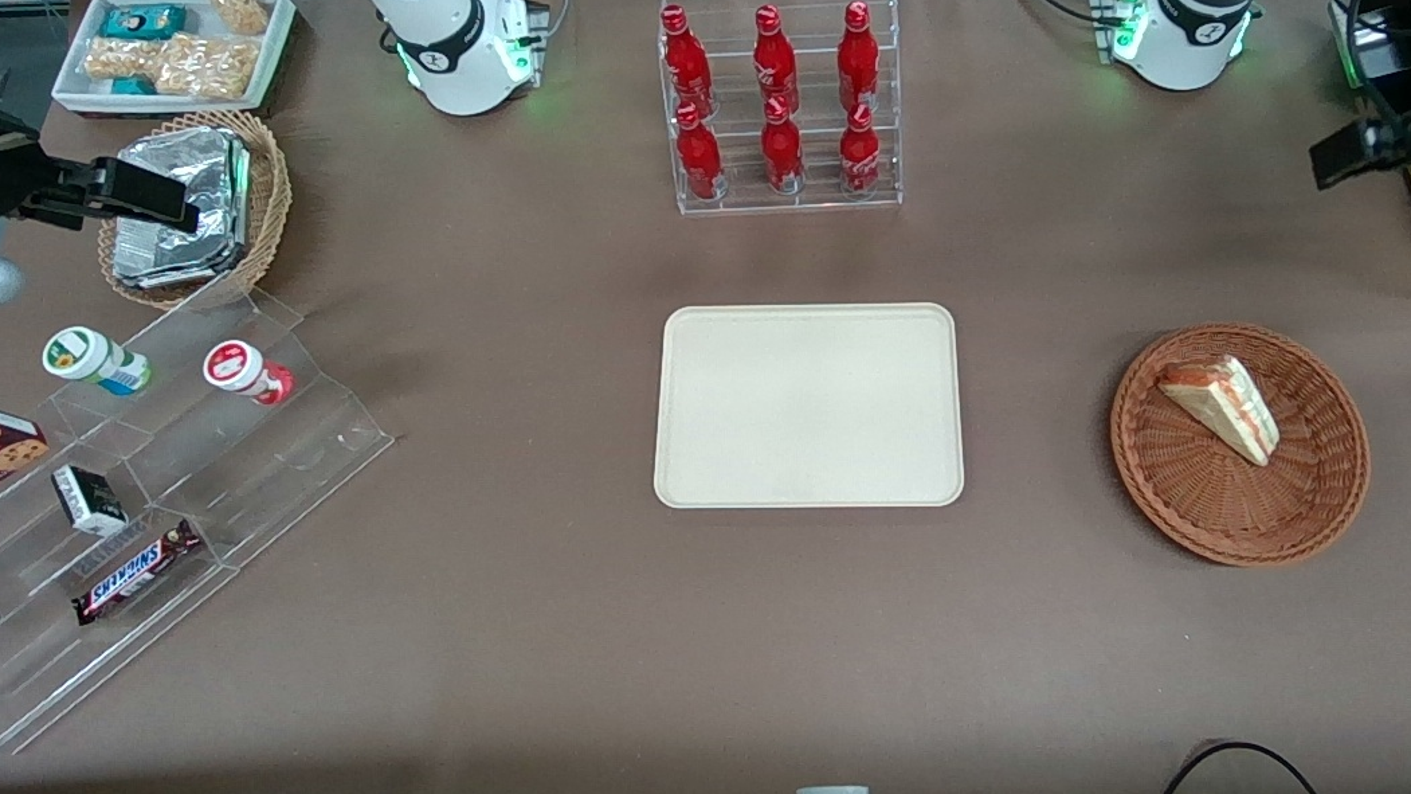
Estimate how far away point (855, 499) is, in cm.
105.8
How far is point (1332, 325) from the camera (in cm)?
112.1
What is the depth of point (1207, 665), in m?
0.979
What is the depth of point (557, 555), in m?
1.054
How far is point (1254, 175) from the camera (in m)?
1.210
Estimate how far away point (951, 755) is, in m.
0.955
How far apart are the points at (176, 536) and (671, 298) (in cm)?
64.4
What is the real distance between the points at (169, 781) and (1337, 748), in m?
1.270
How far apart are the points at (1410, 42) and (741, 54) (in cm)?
92.9
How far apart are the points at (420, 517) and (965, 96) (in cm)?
92.2
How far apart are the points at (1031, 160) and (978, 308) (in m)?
0.241
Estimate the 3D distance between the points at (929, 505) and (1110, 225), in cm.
45.8
